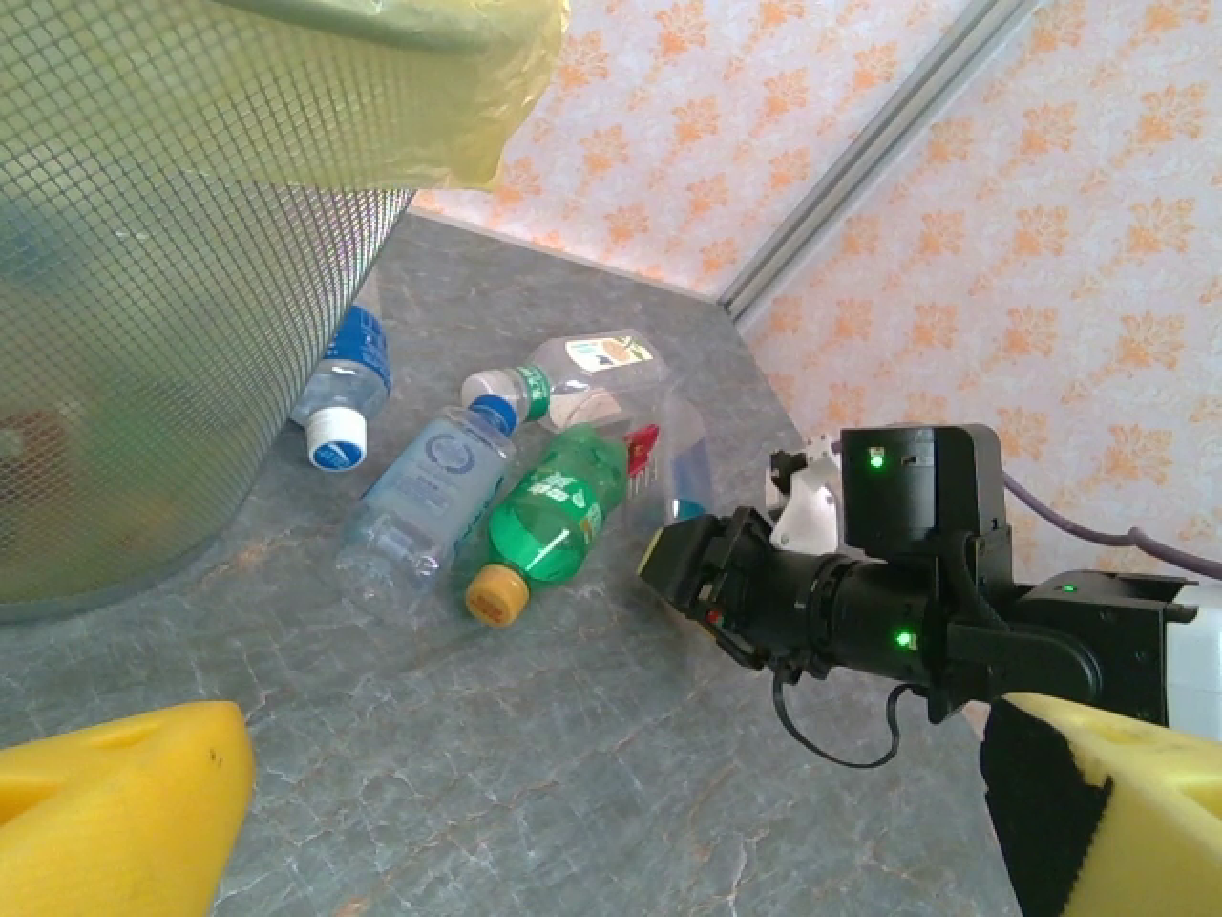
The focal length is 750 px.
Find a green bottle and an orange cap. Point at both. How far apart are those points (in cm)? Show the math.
Green bottle: pixel (545, 526), depth: about 41.8 cm
Orange cap: pixel (499, 593), depth: about 38.7 cm
Difference across the image: about 3.8 cm
Depth difference = 41.8 - 38.7 = 3.1 cm
Straight-line distance = sqrt(difference across the image^2 + depth difference^2) = sqrt(3.8^2 + 3.1^2) = 4.9 cm
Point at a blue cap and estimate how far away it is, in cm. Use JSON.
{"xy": [493, 409], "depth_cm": 47.2}
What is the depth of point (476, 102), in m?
0.20
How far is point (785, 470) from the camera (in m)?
0.46
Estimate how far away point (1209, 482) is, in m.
0.57
